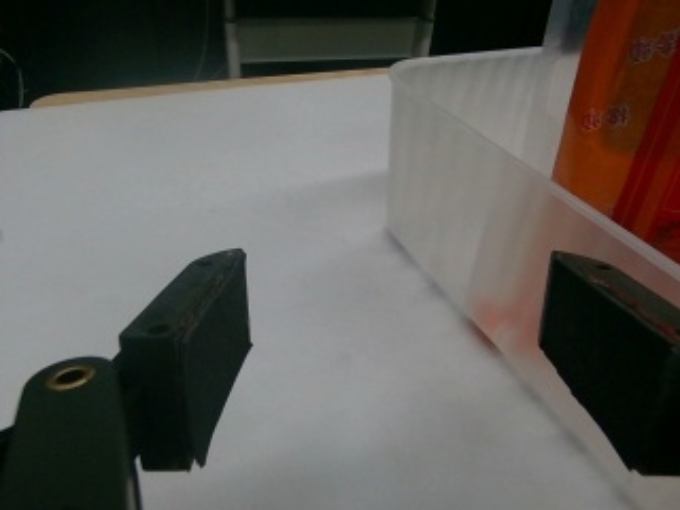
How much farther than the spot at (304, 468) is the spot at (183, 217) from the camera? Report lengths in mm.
103 mm
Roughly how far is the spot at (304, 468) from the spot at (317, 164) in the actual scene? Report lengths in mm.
213 mm
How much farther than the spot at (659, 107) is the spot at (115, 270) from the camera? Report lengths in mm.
69 mm
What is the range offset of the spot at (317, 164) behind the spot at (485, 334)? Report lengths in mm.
108 mm
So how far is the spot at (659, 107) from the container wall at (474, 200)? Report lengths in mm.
73 mm
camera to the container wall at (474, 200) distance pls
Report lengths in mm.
189 mm
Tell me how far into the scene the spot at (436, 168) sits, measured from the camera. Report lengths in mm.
205 mm
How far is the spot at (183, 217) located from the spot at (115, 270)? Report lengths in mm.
52 mm
